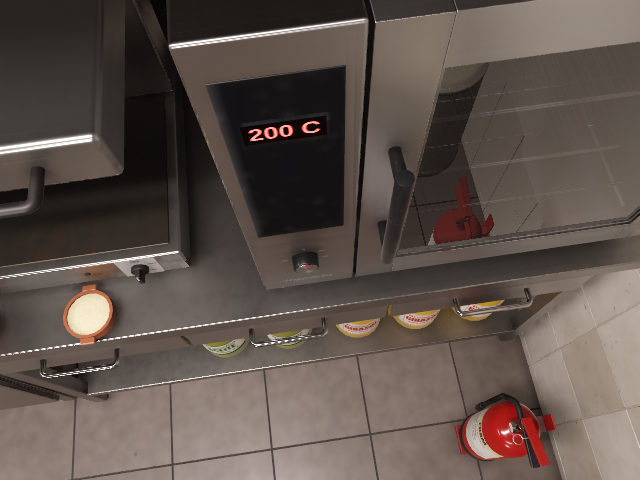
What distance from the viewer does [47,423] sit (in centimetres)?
182.9

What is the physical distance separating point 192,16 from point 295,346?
1356mm

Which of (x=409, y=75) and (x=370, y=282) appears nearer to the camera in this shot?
(x=409, y=75)

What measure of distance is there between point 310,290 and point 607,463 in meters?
0.973

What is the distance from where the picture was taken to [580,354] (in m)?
1.464

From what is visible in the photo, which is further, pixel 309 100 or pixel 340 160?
pixel 340 160

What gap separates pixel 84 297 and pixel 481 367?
1342mm

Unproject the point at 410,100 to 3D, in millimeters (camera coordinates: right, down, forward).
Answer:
(93, -144, 551)

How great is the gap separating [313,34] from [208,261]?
718 millimetres

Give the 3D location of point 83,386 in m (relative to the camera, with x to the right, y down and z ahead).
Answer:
(-0.736, 0.456, 1.666)

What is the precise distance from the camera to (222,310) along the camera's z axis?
1055 mm

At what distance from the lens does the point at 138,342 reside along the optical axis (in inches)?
44.75

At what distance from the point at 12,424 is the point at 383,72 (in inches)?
74.89

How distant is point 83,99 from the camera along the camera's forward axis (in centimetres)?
68.5

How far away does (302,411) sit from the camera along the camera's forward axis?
181.6cm

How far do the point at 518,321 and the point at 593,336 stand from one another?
11.89 inches

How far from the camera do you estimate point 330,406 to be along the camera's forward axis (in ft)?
5.970

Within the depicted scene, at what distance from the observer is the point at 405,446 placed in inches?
69.33

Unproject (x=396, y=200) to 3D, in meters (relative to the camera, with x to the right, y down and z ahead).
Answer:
(0.089, -0.046, 0.626)

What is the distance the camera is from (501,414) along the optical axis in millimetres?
1431

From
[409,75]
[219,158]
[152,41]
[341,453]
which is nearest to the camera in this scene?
[409,75]

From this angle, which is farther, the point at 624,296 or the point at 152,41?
the point at 624,296

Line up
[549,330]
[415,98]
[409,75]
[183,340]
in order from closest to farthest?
[409,75] < [415,98] < [183,340] < [549,330]
